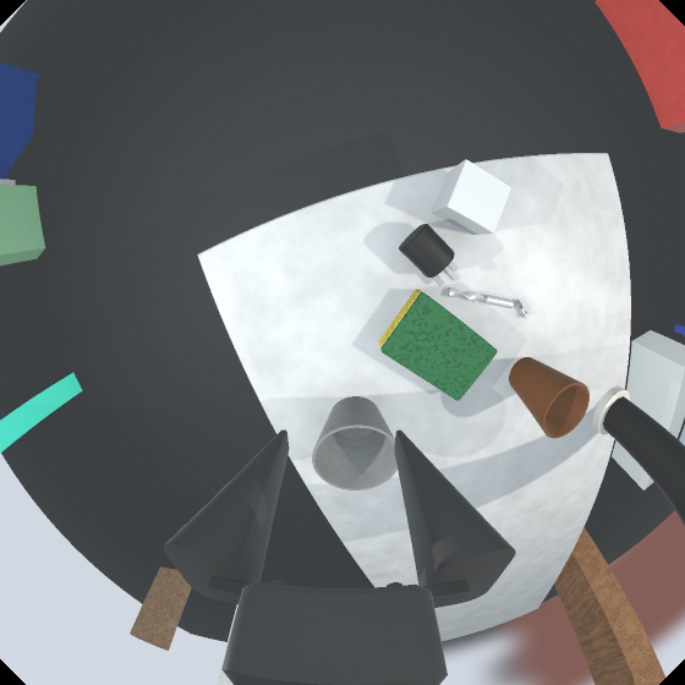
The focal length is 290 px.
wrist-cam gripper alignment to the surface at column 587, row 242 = 32.7 cm right, 15.5 cm up
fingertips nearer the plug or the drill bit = the plug
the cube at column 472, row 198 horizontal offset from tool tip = 11.8 cm right
